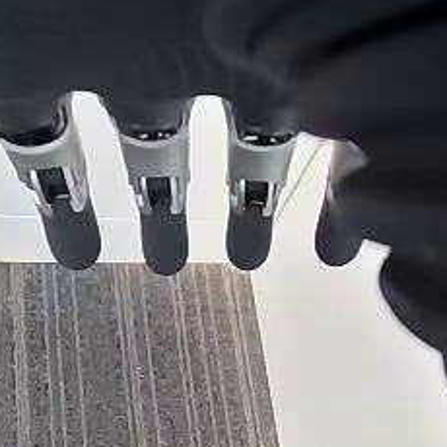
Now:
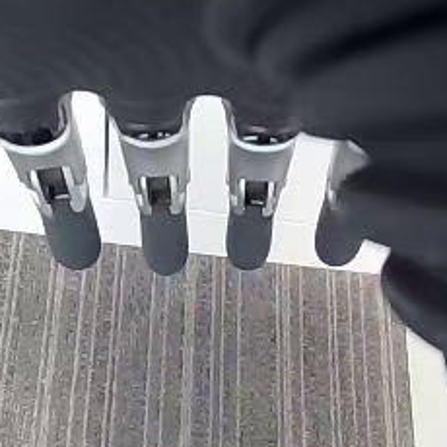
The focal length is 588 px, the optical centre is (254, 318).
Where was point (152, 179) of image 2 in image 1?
on the gripper
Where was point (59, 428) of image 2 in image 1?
out of view
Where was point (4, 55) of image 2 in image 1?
on the gripper
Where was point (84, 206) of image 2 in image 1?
on the gripper
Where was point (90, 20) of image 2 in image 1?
on the gripper
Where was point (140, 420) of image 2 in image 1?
out of view
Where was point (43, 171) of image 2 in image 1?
on the gripper
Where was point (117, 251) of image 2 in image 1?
out of view
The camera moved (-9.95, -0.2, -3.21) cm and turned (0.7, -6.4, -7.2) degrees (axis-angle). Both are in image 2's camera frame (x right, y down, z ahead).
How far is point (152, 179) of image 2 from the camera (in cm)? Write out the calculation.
Same point in image 1: it moves with the camera, so can't triangulate
Depth: about 16.0 cm
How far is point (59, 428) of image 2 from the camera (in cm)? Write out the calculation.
Same point in image 1: out of view, so can't triangulate
Depth: about 59.2 cm
